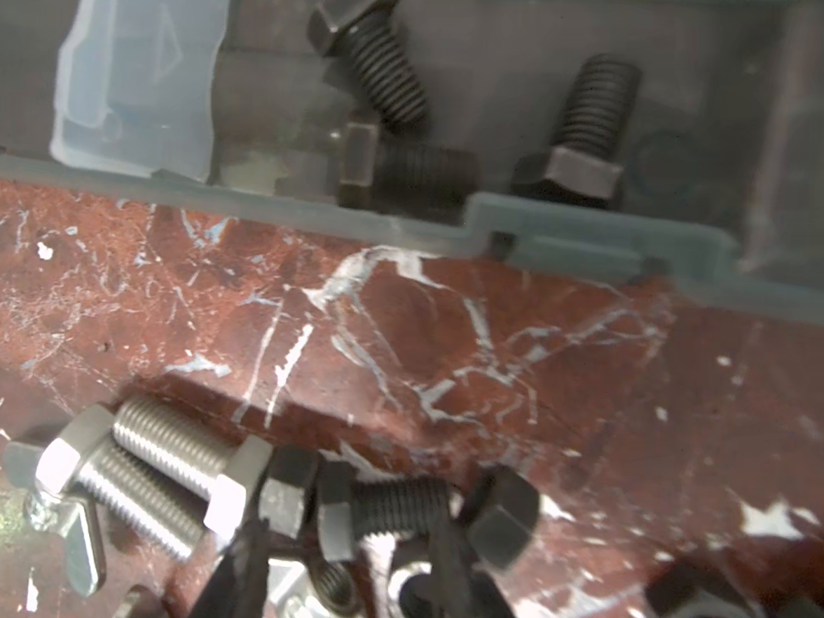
Is advancing the gripper 3.3 cm too little to take its fingertips up to the black hex-head bolt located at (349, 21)?
=> Yep
So the gripper's too close to the black hex-head bolt — which way should it move in the image, up or down?
=> Down
